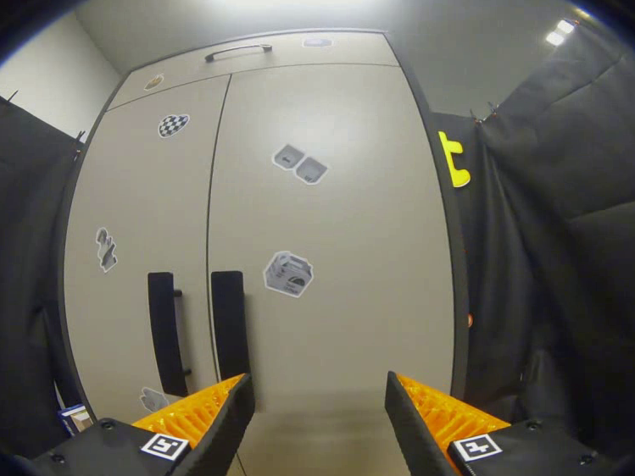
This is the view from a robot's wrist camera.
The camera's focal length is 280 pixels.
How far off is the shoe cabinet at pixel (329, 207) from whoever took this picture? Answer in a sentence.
The shoe cabinet at pixel (329, 207) is at a depth of 27.3 cm.
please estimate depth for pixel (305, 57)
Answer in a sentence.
From the look of it, pixel (305, 57) is 34.1 cm from the camera.
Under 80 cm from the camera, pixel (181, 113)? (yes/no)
Yes
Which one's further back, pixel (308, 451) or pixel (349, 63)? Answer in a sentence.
Ranking pixel (308, 451) and pixel (349, 63) by depth, the farther comes out as pixel (349, 63).
